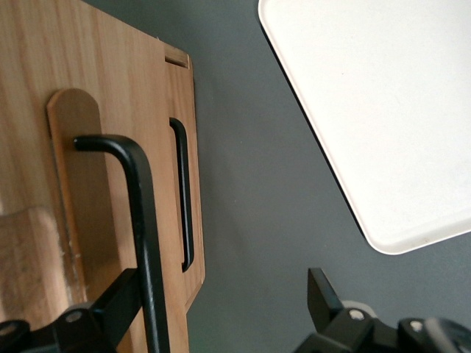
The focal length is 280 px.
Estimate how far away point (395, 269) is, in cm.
39.5
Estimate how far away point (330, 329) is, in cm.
8.9
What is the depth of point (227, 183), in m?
0.42
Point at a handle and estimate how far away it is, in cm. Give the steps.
Position in the image: (179, 129)
Edge pixels: (177, 120), (189, 266)
Apparent size = √((189 − 177)² + (266 − 120)²) = 146 px
Real size ≈ 15.7 cm
Depth = focal length × real size / apparent size = 280 × 15.7 / 146 = 30.1 cm
